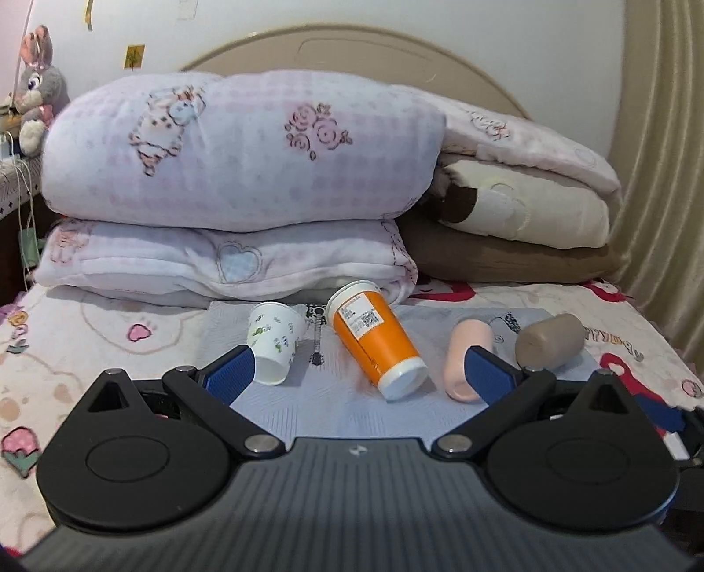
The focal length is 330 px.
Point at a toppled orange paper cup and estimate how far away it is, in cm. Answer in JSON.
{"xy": [375, 339], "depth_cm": 36.0}
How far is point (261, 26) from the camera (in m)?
0.761
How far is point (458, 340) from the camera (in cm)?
39.3
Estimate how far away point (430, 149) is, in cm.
43.7
